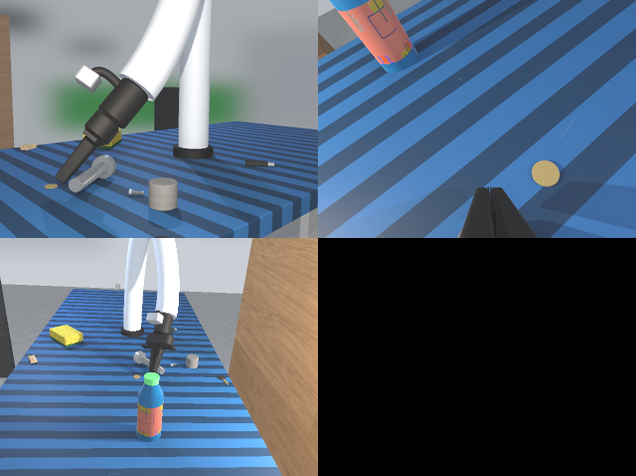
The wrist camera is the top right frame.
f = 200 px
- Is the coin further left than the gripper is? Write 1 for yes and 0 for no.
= 0
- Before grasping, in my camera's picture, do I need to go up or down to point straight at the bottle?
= up
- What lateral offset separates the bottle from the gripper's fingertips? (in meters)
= 0.118 left
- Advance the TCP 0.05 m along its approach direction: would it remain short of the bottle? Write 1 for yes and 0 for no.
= 1
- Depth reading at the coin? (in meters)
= 0.147
